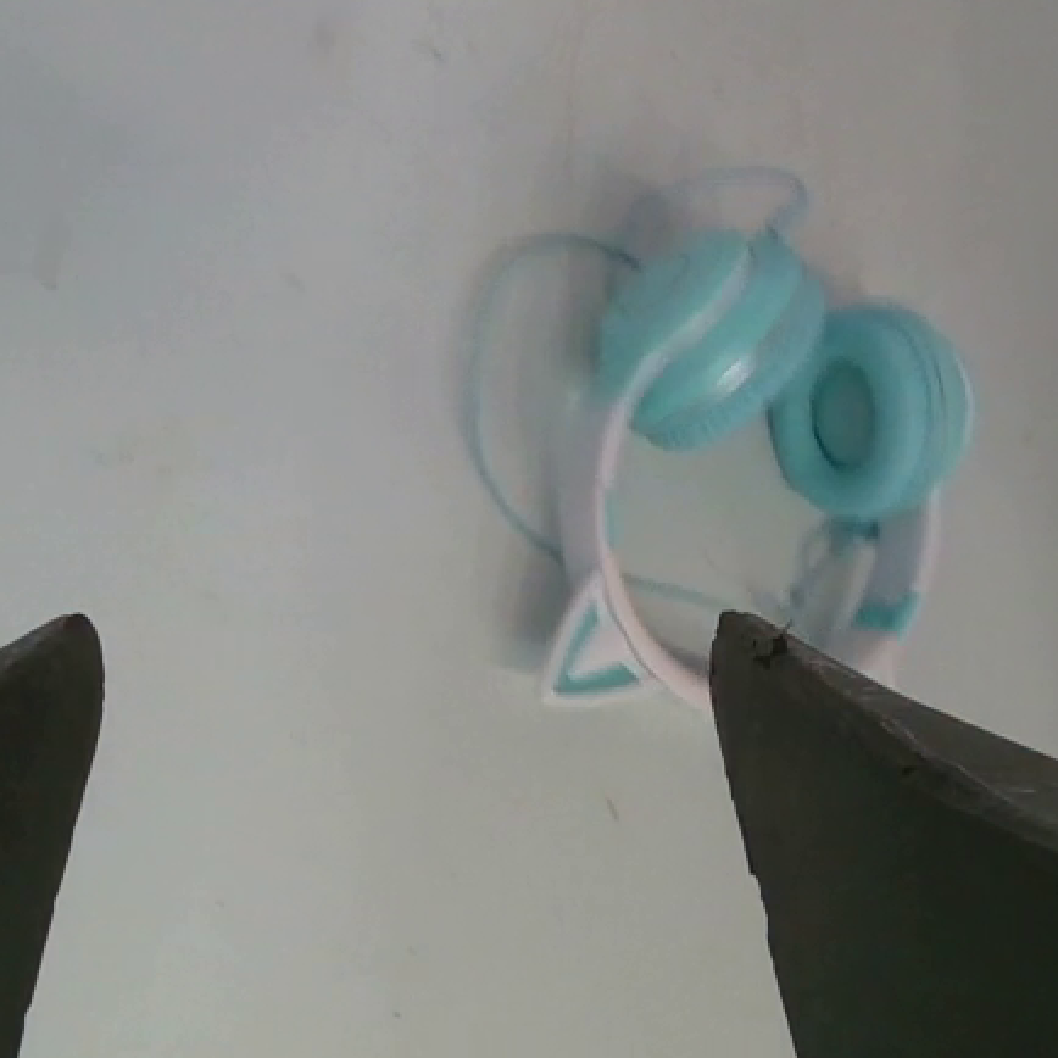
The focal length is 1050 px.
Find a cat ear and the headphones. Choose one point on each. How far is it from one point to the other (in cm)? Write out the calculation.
Cat ear: at (593, 661), depth ≈ 38.3 cm
Headphones: at (730, 349), depth ≈ 37.0 cm
Offset in the image plane ≈ 12.1 cm
Depth offset = 38.3 − 37.0 = 1.3 cm
Total distance = √(offset in the image plane² + depth offset²) = √(12.1² + 1.3²) = 12.2 cm
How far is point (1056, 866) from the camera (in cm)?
6.9
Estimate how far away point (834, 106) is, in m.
0.512
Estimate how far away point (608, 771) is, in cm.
39.9
